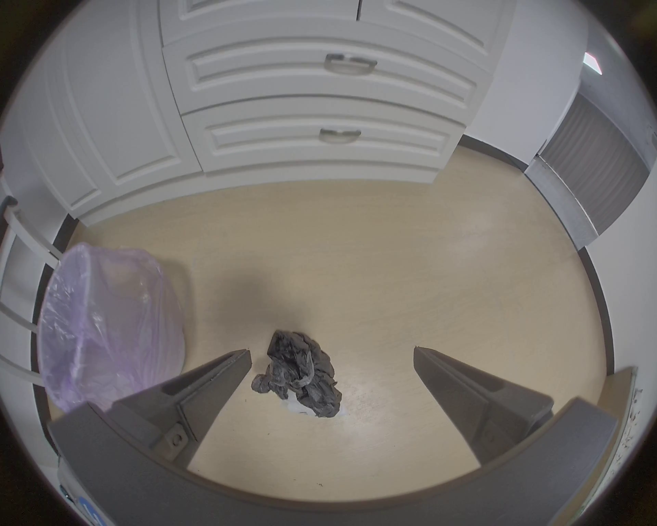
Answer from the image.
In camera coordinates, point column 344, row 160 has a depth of 491 mm.
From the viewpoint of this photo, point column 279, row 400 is 261 mm away.
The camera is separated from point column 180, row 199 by 478 mm.
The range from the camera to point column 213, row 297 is 340 mm.
